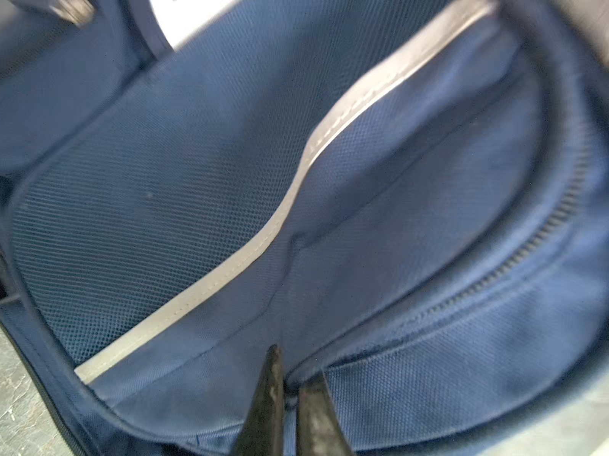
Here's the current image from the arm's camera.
> Depth check: is the spot at pixel 229,28 in front of the spot at pixel 1,405 from the camera's point of view?
Yes
> What distance is the navy backpack located at 164,178 from the camera at? Give it in cm. Round it.
11 centimeters
> camera to the spot at pixel 38,184 distance pls
Give it in cm. Round it.
11 centimeters
